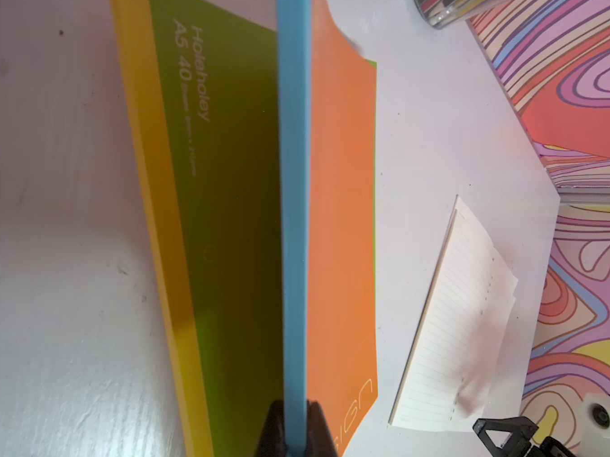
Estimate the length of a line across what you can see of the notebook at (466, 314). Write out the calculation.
Actual size ≈ 23.7 cm
Endpoints: (432, 430), (490, 238)
Apparent size = √((490 − 432)² + (430 − 238)²) = 201 px
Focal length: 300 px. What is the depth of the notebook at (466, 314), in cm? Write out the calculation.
Depth = focal length × actual size ÷ apparent size = 300 × 23.7 ÷ 201 = 35.4 cm
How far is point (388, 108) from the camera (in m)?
0.22
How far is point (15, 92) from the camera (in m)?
0.09
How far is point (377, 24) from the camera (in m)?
0.20
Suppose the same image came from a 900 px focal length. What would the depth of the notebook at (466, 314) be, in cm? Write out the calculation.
Depth = focal length × actual size ÷ apparent size = 900 × 23.7 ÷ 201 = 106.1 cm
